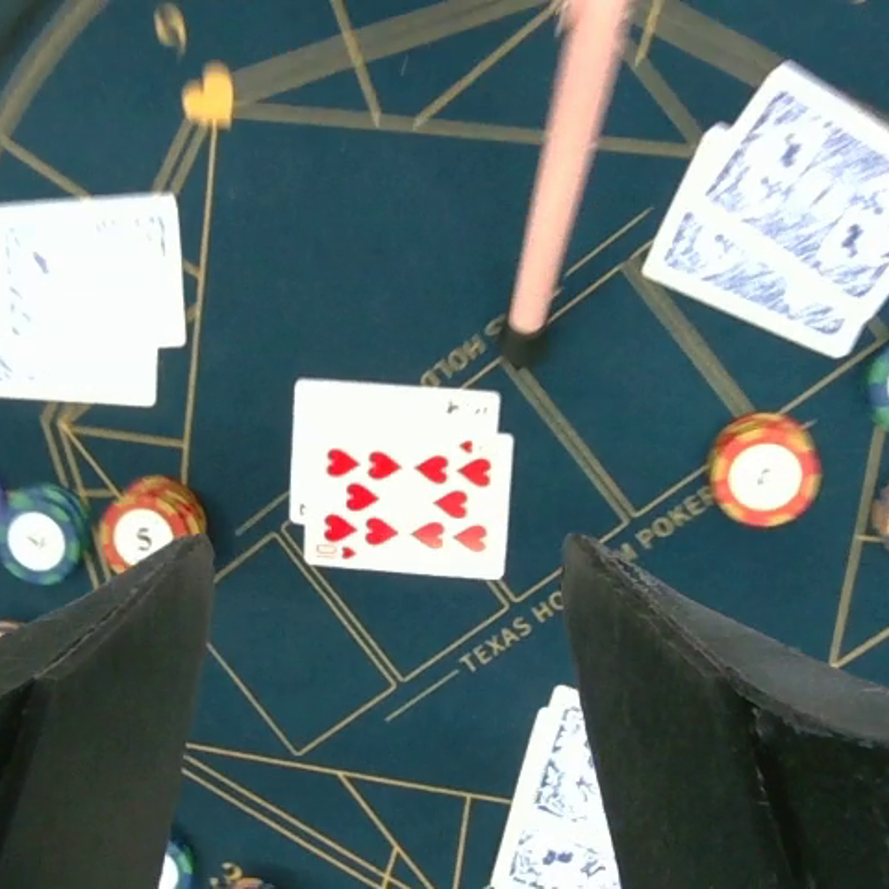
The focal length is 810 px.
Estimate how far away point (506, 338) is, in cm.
32.9
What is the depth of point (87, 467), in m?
0.37
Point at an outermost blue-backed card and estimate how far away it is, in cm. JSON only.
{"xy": [825, 186], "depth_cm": 31.6}
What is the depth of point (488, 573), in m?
0.35
